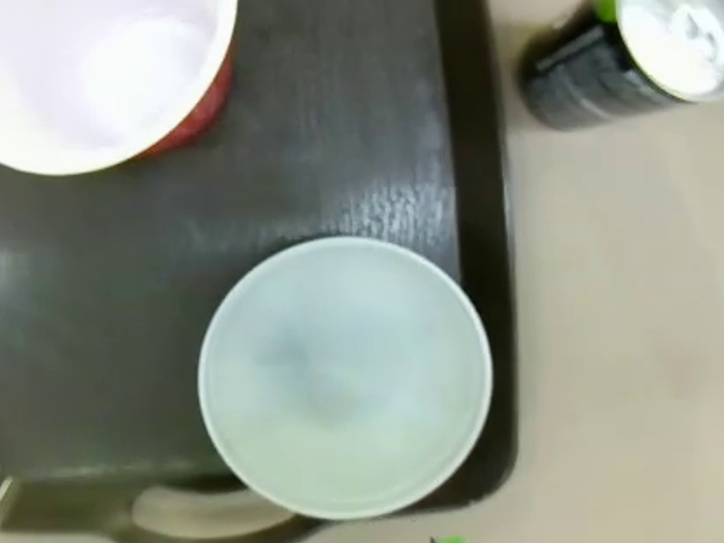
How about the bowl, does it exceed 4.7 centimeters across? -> yes
